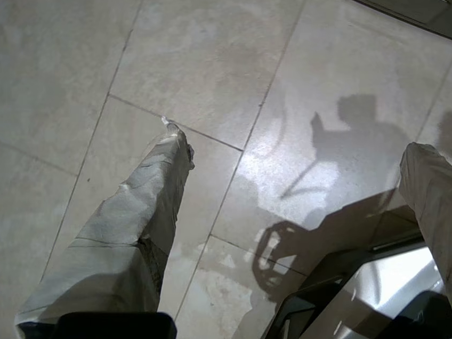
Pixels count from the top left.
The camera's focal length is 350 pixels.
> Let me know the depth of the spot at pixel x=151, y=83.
Around 83.7 centimeters.
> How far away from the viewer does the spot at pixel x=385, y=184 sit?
Around 73.9 centimeters.
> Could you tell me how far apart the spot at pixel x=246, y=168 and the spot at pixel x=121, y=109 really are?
Around 33.2 centimeters.
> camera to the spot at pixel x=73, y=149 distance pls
Around 89.5 centimeters.
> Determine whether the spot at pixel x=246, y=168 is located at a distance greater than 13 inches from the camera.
Yes.
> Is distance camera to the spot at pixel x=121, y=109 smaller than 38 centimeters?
No.
